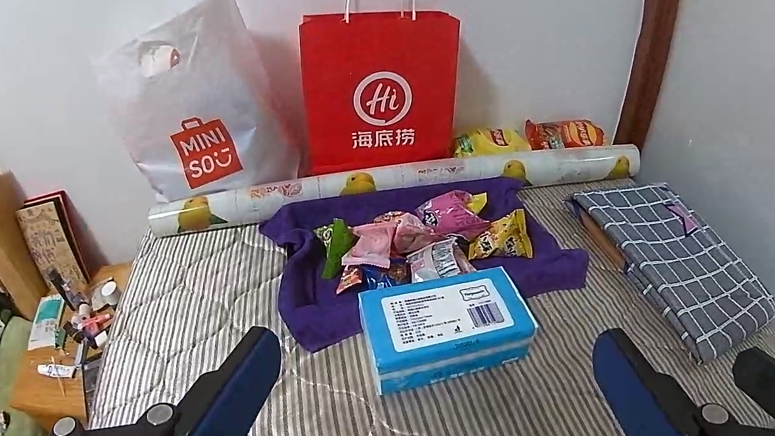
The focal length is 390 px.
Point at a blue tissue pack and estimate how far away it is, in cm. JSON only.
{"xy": [447, 330], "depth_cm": 34.3}
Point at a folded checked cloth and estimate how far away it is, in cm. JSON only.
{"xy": [676, 260], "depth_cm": 48.8}
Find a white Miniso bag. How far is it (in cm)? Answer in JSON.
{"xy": [196, 110], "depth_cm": 43.0}
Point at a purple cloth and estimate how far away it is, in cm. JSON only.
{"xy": [555, 266], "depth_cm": 45.4}
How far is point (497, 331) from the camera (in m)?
0.346
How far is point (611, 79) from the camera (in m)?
0.762
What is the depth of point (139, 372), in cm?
31.5
